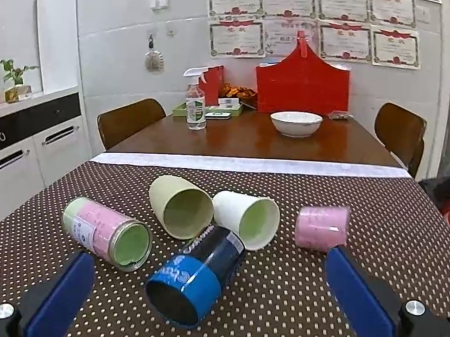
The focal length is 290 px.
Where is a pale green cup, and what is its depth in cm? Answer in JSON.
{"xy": [180, 205], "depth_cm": 42.8}
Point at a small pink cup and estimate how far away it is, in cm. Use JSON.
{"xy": [322, 227], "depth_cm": 33.8}
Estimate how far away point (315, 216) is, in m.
0.349
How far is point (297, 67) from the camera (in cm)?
112.8
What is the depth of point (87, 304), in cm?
29.0
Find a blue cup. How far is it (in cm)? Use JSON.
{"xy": [195, 277], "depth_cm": 25.7}
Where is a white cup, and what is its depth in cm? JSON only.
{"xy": [245, 218], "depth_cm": 39.6}
